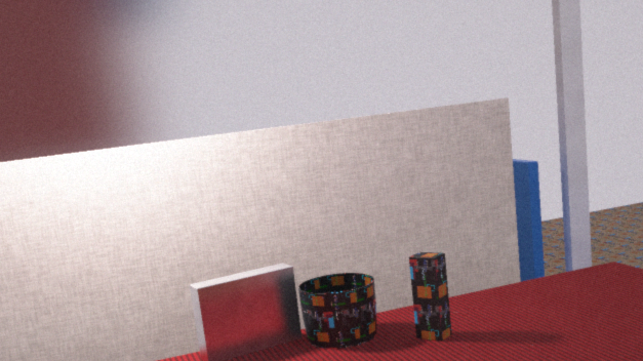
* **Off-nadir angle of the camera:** 83 degrees
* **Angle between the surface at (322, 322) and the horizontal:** 87 degrees
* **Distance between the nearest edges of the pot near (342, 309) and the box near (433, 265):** 0.061 metres
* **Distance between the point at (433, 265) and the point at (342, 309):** 0.147 metres
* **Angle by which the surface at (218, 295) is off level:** 90 degrees
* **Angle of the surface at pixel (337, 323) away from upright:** 3 degrees
